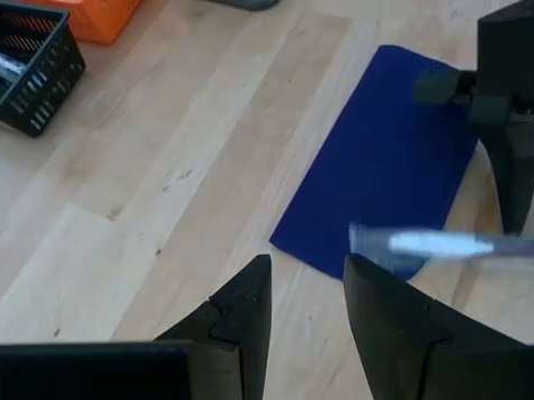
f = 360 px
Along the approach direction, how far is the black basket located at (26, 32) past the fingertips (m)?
0.267 m.
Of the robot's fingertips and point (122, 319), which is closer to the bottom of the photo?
Point (122, 319).
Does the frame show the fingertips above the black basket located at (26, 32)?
No.
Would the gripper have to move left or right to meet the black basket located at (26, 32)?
Left.
